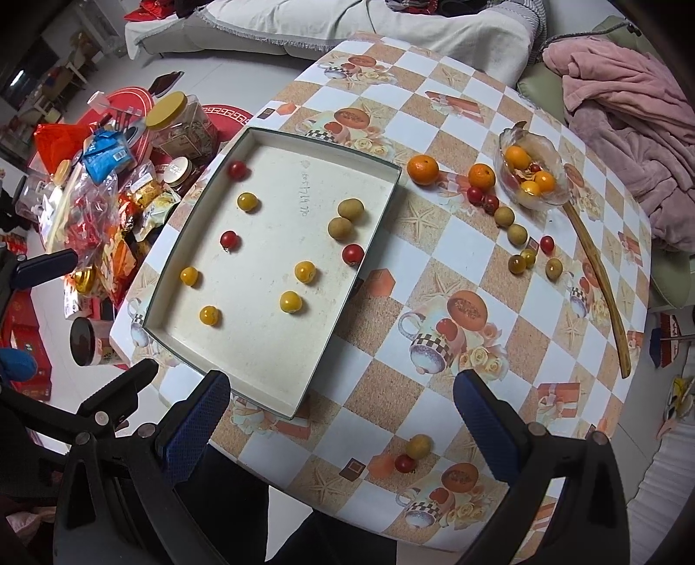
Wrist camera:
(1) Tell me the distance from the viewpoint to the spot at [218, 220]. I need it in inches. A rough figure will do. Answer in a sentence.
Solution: The spot at [218, 220] lies at roughly 12 in from the camera.
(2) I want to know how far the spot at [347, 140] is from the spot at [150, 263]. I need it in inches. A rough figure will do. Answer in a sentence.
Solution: The distance of the spot at [347, 140] from the spot at [150, 263] is about 13 in.
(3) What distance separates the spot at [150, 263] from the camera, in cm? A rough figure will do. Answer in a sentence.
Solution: From the lens, the spot at [150, 263] is about 30 cm away.
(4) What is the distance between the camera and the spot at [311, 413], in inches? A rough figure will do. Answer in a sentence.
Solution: Seen from the camera, the spot at [311, 413] lies at a depth of 10 in.
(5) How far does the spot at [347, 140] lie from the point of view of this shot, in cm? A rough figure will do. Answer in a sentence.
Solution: The spot at [347, 140] is at a depth of 31 cm.
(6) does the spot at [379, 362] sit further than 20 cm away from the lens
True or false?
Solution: True
